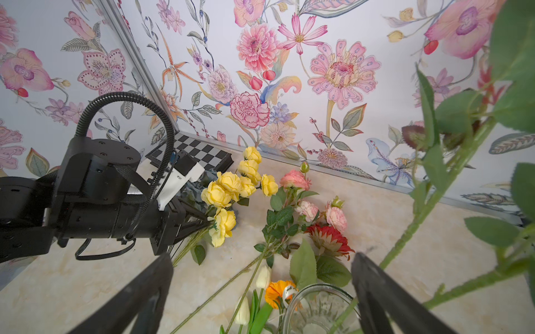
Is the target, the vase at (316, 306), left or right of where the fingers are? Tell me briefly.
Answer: Easy: right.
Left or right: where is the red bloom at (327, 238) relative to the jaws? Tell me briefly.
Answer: It's right for the red bloom at (327, 238).
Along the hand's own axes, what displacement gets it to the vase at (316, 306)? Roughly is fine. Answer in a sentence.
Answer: It's 7 centimeters to the right, 17 centimeters down and 7 centimeters forward.
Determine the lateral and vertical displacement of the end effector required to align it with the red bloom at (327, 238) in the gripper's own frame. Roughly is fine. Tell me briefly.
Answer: Go 14 centimeters to the right and 23 centimeters down.
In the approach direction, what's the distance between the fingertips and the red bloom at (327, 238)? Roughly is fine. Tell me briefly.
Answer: 23 centimeters in the pointing direction.
